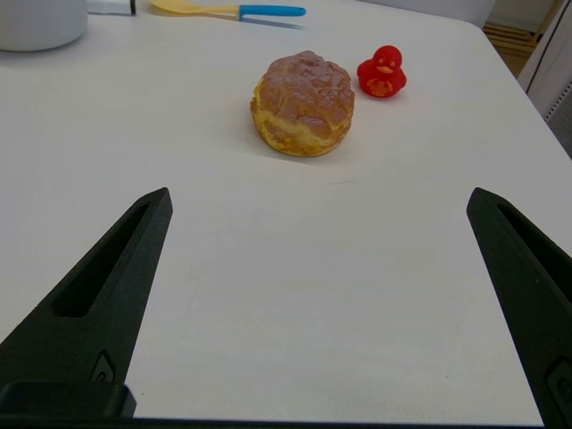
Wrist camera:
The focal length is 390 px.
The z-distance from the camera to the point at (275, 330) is 22 centimeters.
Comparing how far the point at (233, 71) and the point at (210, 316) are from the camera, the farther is the point at (233, 71).
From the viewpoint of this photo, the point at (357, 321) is 23 centimeters away.
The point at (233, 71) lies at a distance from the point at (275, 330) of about 30 centimeters.
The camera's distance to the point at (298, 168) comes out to 32 centimeters.
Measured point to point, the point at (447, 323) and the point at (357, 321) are 6 centimeters apart.
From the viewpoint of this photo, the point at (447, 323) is 24 centimeters away.
